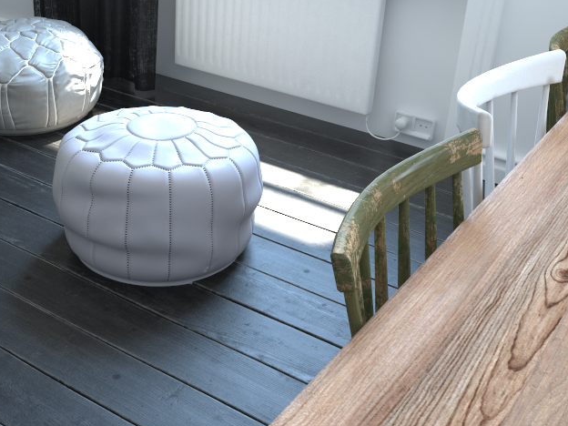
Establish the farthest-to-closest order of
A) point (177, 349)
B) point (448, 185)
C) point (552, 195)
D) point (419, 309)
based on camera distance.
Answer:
point (448, 185) → point (177, 349) → point (552, 195) → point (419, 309)

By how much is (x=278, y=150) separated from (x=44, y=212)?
986 millimetres

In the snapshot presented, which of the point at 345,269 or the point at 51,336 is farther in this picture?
the point at 51,336

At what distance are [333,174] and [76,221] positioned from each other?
113 cm

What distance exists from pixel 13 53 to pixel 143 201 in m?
1.23

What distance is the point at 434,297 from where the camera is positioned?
100 centimetres

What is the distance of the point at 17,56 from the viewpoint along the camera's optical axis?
2948 mm

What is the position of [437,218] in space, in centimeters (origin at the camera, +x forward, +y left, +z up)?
(275, -52, -1)

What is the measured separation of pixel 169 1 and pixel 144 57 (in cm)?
35

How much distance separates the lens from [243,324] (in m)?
2.13

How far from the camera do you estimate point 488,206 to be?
1229 millimetres

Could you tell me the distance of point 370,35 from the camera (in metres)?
3.11

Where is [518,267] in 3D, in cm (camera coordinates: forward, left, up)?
(108, -31, -7)

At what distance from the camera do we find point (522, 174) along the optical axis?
1.34 meters

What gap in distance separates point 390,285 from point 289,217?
476mm

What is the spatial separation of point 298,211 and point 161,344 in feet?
2.76

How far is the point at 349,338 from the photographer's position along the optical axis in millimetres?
2110

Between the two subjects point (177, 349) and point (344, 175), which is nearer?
point (177, 349)

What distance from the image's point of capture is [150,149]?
7.10ft

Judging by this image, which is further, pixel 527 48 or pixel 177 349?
pixel 527 48

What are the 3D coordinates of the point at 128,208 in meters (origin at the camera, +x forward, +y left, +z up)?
(2.10, 0.41, 0.01)

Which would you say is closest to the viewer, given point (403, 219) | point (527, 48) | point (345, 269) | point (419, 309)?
point (345, 269)

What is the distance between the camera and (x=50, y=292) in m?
2.19
